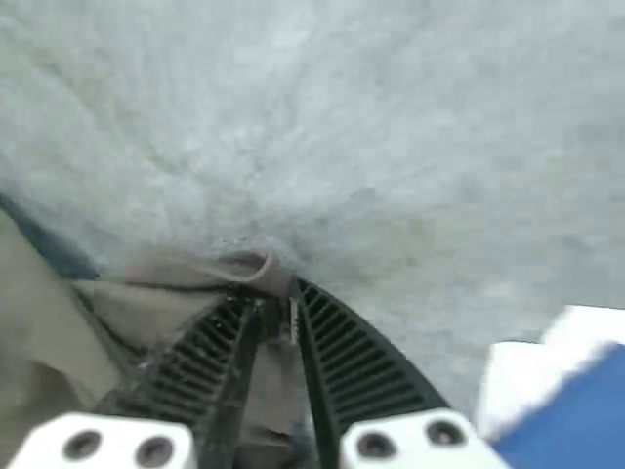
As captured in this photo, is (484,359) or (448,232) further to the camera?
(484,359)

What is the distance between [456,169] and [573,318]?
75mm

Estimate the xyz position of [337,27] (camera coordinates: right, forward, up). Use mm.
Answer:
(8, 120, 54)

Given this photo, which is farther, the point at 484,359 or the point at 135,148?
the point at 484,359

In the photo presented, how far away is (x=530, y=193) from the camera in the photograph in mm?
141

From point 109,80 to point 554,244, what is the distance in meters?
0.149

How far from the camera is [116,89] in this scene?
130 millimetres

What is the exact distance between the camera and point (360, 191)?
0.467 feet

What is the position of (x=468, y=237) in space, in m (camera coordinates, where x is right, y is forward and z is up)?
(0.054, 0.149, -0.003)

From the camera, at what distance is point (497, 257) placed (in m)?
0.152

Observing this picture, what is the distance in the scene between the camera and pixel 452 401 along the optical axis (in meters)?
0.182

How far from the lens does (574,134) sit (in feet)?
0.434

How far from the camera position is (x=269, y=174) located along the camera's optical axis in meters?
0.141

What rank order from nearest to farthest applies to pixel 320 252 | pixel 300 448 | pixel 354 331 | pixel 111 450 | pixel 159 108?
pixel 111 450 < pixel 354 331 < pixel 159 108 < pixel 320 252 < pixel 300 448

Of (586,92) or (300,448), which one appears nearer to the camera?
(586,92)

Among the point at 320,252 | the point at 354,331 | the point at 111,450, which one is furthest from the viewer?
the point at 320,252

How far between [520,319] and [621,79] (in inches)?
3.34

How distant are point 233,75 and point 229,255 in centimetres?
5.9

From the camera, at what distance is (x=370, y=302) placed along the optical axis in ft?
0.530

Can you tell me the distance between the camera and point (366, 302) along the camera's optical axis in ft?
0.530

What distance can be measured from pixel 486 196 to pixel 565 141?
2.7 cm

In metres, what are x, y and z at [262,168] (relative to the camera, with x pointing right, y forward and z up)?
(-0.014, 0.140, 0.019)

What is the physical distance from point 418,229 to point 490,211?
0.023m
